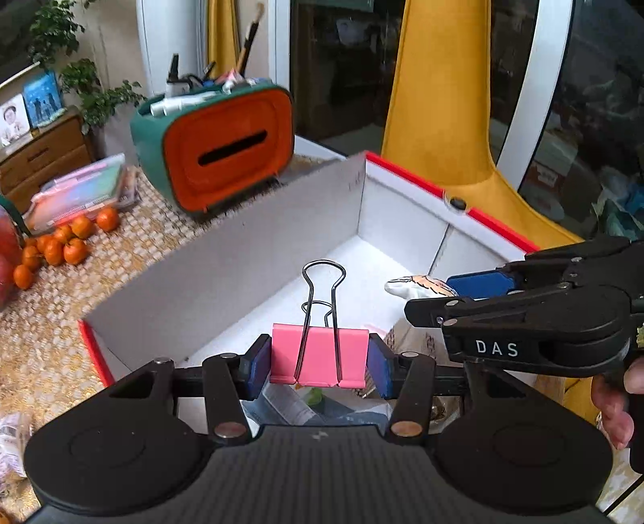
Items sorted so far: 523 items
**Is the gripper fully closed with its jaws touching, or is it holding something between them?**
The jaws are not touching each other, as they are closed around an object.

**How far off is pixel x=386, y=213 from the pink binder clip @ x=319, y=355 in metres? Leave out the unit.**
0.200

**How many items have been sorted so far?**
523 items

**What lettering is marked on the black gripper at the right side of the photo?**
It has the letters DAS printed on it in white.

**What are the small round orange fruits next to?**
A clear flat case with colourful contents

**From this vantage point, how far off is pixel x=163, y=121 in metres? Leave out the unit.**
0.259

